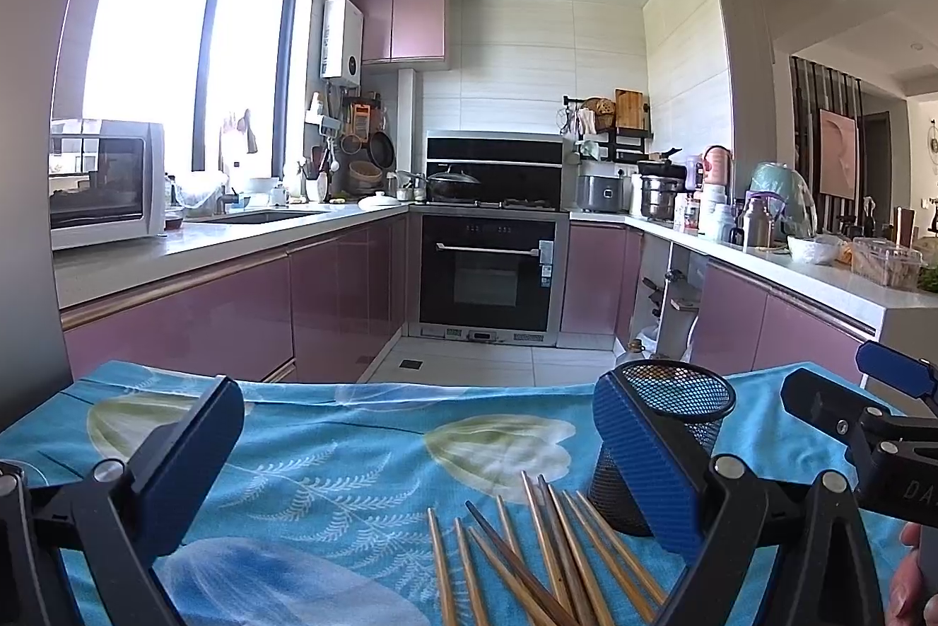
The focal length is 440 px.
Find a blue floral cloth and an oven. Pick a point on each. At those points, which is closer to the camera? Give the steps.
Blue floral cloth: pixel (301, 574), depth ≈ 19.3 cm
Oven: pixel (490, 274), depth ≈ 247.0 cm
Depths: 19.3 < 247.0
Closer to the camera: blue floral cloth
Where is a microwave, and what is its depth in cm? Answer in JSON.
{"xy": [104, 165], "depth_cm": 68.5}
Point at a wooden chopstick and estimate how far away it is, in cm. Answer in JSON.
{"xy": [474, 590], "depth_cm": 18.6}
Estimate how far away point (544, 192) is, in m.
2.728
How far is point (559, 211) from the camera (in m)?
2.345
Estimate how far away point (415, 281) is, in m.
2.563
